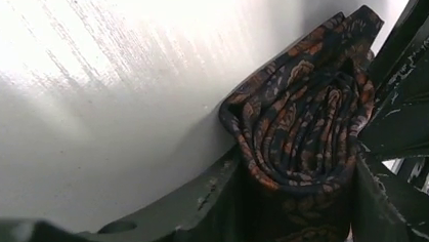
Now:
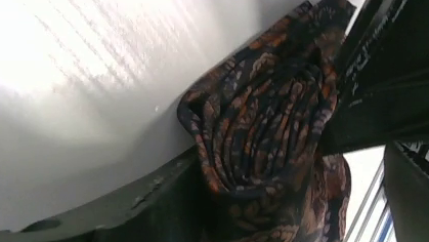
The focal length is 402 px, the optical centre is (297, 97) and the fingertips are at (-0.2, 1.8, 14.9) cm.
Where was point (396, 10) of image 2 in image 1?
out of view
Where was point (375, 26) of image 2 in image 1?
[422, 37]
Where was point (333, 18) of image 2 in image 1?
[363, 31]
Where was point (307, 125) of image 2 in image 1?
[346, 129]
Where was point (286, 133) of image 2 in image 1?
[329, 136]
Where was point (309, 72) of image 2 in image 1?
[344, 80]
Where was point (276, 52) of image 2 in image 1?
[313, 60]
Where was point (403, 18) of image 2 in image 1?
out of view
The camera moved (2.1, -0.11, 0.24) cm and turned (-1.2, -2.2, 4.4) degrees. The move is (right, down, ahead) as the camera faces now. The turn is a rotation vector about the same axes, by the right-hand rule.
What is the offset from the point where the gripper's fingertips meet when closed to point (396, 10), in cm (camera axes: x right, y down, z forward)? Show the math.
In image 1: out of view, so can't triangulate
Estimated depth ≈ 14.0 cm
Right of the camera = (x − centre x) × depth ÷ focal length = (396 − 297) × 14.0 ÷ 402 = 3.4 cm
Down from the camera = (y − centre y) × depth ÷ focal length = (10 − 97) × 14.0 ÷ 402 = -3.0 cm
From the fingertips = (right, down, depth) − fingertips = (3.4, -3.0, 14.0) − (-0.2, 1.8, 14.9) = (3.6, -4.8, -0.9) cm
Between the fingers? no
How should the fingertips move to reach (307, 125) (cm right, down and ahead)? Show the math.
In image 1: (346, 129)
Lens distortion: small
Without the rotation = (346, 129) rotated by (1.2, 2.2, -4.4) degrees = (364, 116)
Disparity in x = 364 − 307 = 57 px
Pixels from centre = 364 − 297 = 67 px
Depth = (focal length × move right − pixels from centre × move ahead) ÷ disparity = (402 × 2.1 − 67 × 0.24) ÷ 57 = (844.2 − 16.08) ÷ 57 = 828.12 ÷ 57 = 14.5 cm
Right of the camera = (x − centre x) × depth ÷ focal length = (307 − 297) × 14.5 ÷ 402 = 0.4 cm
Down from the camera = (y − centre y) × depth ÷ focal length = (125 − 97) × 14.5 ÷ 402 = 1.0 cm
From the fingertips = (right, down, depth) − fingertips = (0.4, 1.0, 14.5) − (-0.2, 1.8, 14.9) = (0.6, -0.8, -0.4) cm
Between the fingers? yes
